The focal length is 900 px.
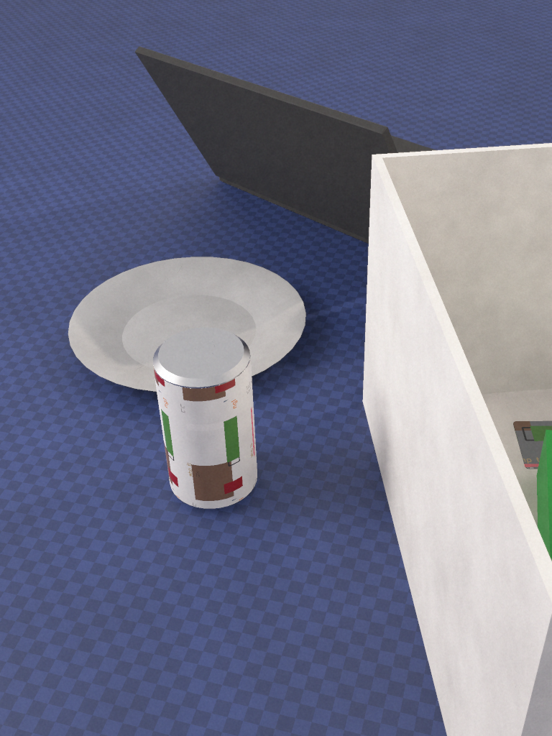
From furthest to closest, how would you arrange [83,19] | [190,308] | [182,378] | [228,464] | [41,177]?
[83,19]
[41,177]
[190,308]
[228,464]
[182,378]

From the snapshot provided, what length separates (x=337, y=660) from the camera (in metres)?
0.557

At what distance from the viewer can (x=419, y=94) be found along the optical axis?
1.289 metres

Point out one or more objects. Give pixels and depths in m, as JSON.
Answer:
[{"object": "can", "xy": [207, 416], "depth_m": 0.602}]

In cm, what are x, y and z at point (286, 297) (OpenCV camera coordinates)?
(1.0, -6.7, 85.2)

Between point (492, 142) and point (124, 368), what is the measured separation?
0.621m

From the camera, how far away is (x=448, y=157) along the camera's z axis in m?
0.619

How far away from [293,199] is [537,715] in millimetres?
712

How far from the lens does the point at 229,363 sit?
59.9 centimetres

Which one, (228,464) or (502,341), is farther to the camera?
(502,341)

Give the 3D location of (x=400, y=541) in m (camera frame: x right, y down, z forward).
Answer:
(0.086, 0.119, 0.622)

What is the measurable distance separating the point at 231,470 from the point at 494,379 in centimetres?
24.5

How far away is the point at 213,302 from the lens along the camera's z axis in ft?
2.861

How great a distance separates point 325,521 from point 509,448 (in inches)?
6.32

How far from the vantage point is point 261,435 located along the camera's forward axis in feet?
2.376

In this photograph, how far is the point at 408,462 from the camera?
57.1 cm

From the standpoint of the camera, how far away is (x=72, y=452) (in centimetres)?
71.5

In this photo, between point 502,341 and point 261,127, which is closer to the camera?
point 502,341
